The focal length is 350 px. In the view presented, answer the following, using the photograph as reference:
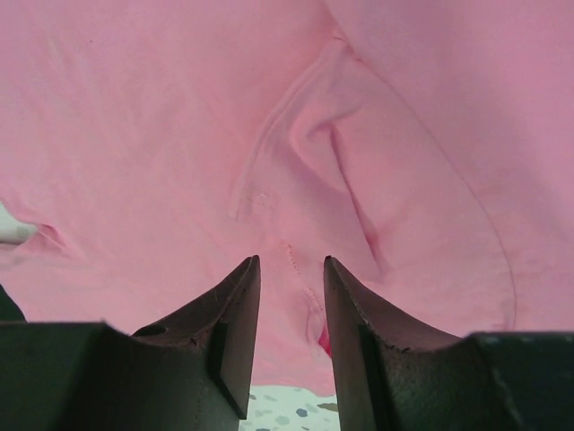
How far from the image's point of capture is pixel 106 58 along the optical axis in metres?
0.187

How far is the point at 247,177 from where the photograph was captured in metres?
0.211

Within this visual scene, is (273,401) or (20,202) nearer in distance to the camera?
(20,202)

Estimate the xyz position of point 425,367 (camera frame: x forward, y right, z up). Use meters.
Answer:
(0.044, 0.017, -0.018)

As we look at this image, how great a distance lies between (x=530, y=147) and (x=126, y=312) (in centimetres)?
32.8

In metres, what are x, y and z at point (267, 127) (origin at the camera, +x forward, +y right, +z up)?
(0.189, -0.014, 0.050)

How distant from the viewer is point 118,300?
1.023 ft

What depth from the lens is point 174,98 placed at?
19.2 centimetres

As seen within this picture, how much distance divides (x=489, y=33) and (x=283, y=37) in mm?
88

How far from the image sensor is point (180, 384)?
0.054m

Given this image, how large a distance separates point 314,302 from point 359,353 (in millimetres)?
192

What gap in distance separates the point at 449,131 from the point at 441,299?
11.5cm

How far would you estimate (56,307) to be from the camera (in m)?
0.338

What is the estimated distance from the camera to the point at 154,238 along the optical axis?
25.7cm

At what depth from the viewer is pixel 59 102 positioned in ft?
0.685

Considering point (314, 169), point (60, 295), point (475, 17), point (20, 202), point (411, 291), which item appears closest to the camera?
point (475, 17)

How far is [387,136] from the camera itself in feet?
0.588

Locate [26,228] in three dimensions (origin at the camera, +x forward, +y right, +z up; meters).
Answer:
(0.283, -0.218, -0.006)

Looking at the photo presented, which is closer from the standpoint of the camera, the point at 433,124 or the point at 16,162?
the point at 433,124

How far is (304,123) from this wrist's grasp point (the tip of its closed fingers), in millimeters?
78

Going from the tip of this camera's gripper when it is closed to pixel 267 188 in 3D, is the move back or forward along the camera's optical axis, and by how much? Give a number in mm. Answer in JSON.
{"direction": "forward", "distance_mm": 62}

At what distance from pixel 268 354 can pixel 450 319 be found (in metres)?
0.155

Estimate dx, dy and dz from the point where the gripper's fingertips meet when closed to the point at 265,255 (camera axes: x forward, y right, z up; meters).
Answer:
(0.094, -0.019, -0.006)

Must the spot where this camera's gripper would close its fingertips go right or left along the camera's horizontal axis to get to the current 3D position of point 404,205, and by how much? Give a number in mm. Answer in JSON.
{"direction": "right", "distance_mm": 63}

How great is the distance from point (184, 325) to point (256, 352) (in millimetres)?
251

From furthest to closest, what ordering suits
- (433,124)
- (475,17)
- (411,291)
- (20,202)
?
(20,202) > (411,291) > (433,124) > (475,17)

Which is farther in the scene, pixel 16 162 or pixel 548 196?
pixel 16 162
